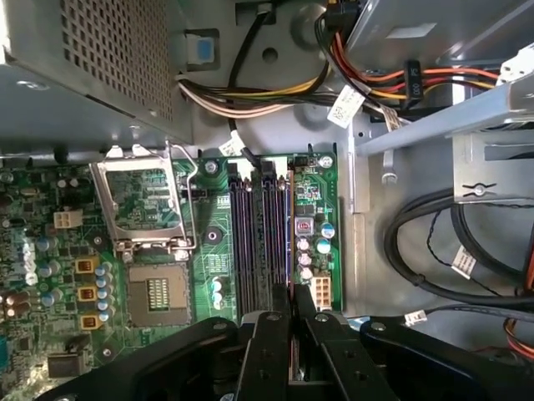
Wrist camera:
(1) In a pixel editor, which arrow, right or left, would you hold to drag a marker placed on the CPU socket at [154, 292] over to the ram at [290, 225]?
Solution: right
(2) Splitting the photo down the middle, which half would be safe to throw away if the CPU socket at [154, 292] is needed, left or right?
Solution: right
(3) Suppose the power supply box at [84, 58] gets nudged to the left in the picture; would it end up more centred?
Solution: no
